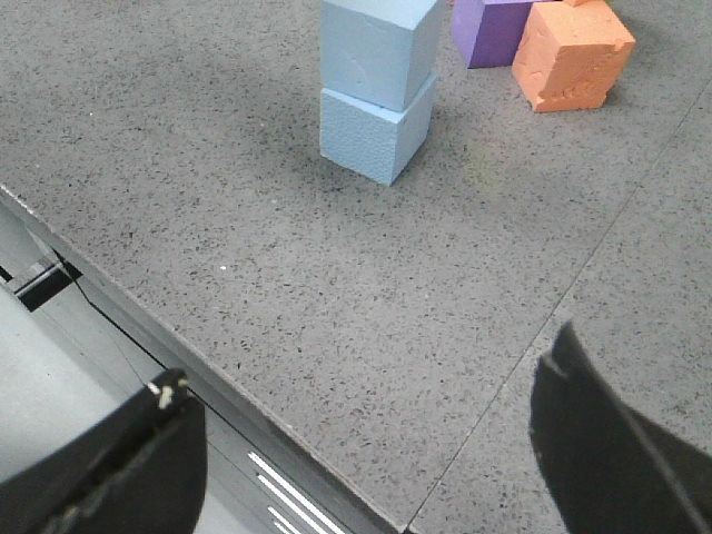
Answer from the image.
(1) Is the purple cube at x=487, y=27 still farther away than 240 mm along the line the tool tip is pointing? (yes/no)
Solution: yes
(2) Horizontal and vertical move so the jaws point at the purple cube at x=487, y=27 in mm?
Solution: right 105 mm, then up 86 mm
